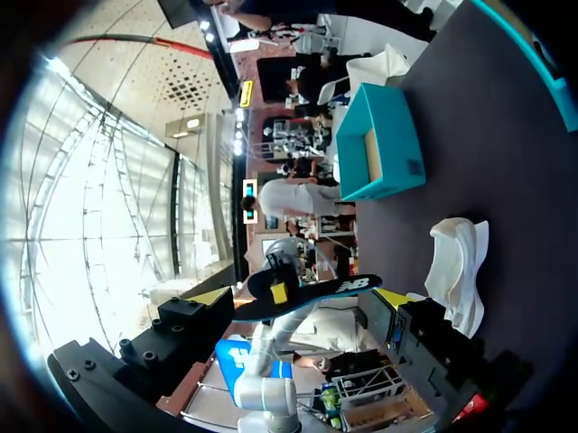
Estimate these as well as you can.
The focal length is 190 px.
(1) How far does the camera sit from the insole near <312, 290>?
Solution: 30.2 centimetres.
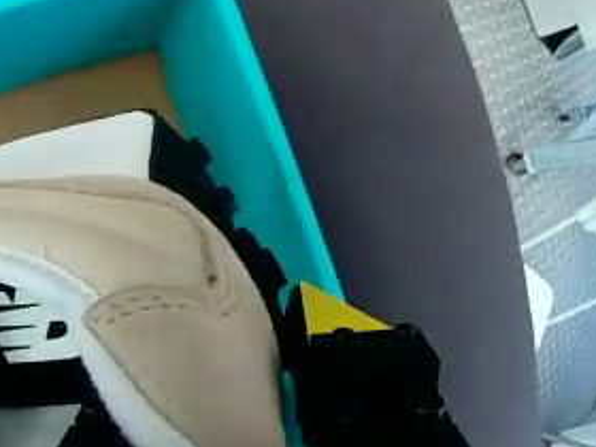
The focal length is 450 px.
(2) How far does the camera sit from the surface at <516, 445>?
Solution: 52.8 centimetres.
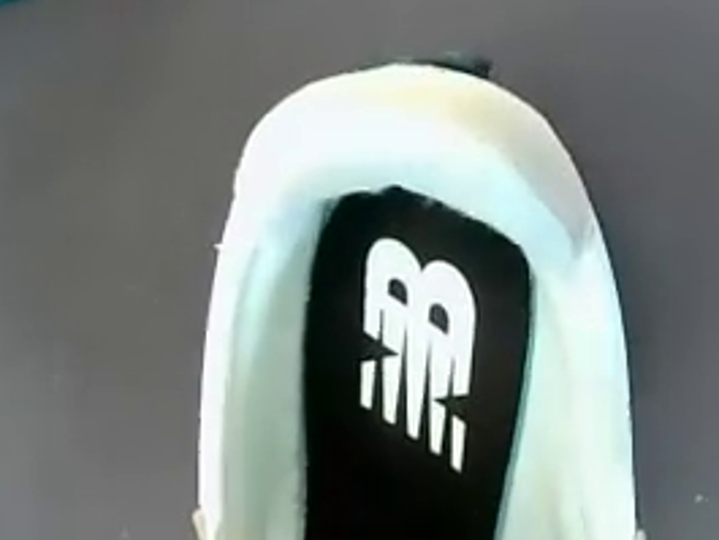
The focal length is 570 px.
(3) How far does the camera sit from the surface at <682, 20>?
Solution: 17.0 centimetres.
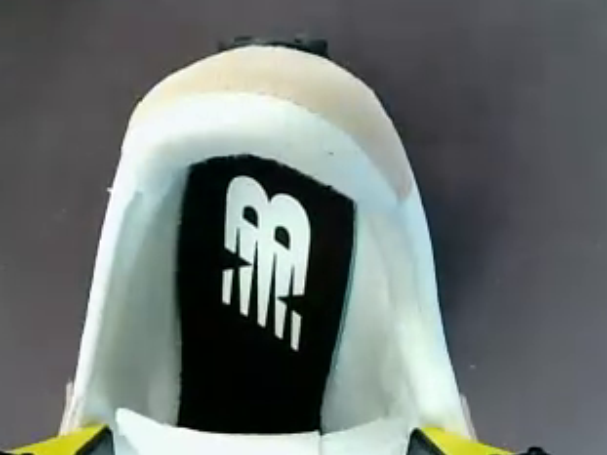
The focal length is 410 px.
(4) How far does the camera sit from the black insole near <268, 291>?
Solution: 13.9 centimetres.
